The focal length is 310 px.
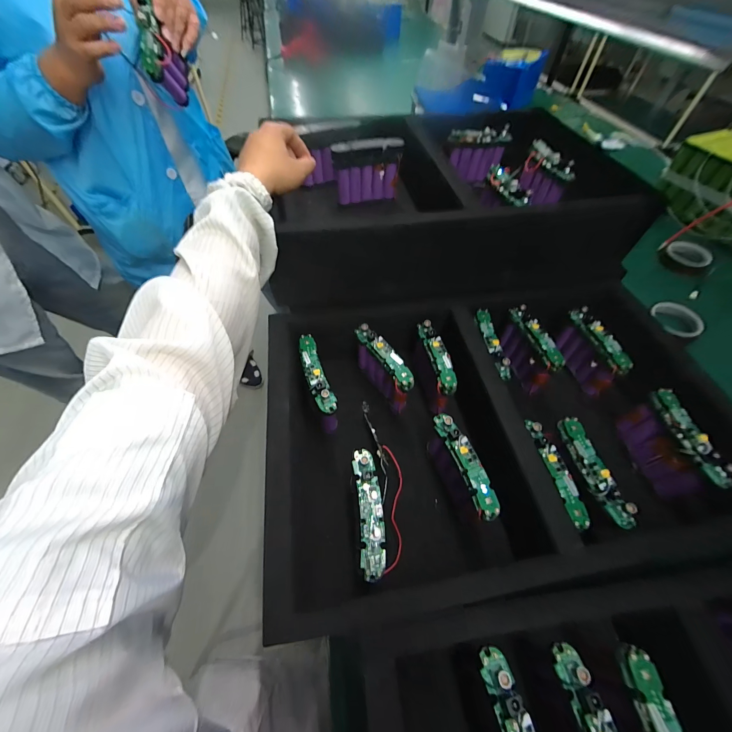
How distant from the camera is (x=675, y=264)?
672 millimetres

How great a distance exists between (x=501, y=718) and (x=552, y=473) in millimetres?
205

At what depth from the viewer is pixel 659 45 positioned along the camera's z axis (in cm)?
35.1

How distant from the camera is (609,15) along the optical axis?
0.392 meters

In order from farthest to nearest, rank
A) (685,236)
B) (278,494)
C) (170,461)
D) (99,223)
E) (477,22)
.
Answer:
(477,22), (685,236), (99,223), (278,494), (170,461)

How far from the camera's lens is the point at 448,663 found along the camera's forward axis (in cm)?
31.9

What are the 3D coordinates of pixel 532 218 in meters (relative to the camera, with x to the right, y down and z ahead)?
(0.222, -0.197, 0.413)

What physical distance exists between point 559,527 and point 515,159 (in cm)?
64.1

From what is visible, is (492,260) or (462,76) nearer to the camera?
(492,260)

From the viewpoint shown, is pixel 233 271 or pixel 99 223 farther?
pixel 99 223

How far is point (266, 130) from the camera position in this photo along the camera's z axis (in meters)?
0.388

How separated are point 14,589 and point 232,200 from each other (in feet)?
1.011

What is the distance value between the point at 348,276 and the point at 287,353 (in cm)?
14.9

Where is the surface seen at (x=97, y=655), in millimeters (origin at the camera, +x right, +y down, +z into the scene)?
(-116, 125, 134)

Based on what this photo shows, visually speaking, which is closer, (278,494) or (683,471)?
(278,494)

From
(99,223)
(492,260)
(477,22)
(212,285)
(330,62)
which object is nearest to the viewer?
(212,285)

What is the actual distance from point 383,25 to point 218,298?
2203 mm

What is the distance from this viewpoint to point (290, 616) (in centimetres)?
25.7

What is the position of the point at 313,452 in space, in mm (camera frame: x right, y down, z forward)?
(-68, 112, 400)

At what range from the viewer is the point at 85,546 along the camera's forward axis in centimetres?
14.8

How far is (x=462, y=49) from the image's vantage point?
91.4 cm

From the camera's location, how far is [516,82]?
105.4cm

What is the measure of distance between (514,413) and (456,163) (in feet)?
1.632
